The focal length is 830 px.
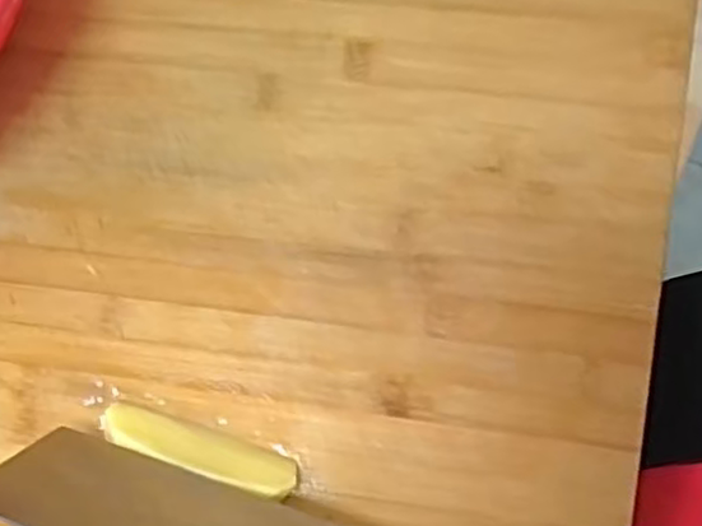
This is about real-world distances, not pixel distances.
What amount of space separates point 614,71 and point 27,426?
32.9cm

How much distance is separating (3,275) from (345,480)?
197mm

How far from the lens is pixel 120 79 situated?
42.7 centimetres

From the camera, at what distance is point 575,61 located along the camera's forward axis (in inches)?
17.25

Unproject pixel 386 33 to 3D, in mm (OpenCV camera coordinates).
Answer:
(14, -109, 436)

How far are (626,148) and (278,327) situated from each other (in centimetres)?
18.5

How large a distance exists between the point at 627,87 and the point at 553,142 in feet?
0.139

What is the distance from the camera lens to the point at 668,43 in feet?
1.447

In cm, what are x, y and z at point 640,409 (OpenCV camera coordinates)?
(13.1, 6.9, 40.2)

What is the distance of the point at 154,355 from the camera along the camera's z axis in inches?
15.57

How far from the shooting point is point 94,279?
40.2cm

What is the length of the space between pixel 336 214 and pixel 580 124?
0.403 feet

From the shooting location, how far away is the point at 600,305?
0.411 metres

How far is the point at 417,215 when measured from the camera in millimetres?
418

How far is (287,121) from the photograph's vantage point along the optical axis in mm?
425

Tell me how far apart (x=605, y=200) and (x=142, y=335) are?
22.9 cm

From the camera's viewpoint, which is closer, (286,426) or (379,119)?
(286,426)

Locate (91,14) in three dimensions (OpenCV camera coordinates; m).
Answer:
(-0.134, -0.125, 0.433)

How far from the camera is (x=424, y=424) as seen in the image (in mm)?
396
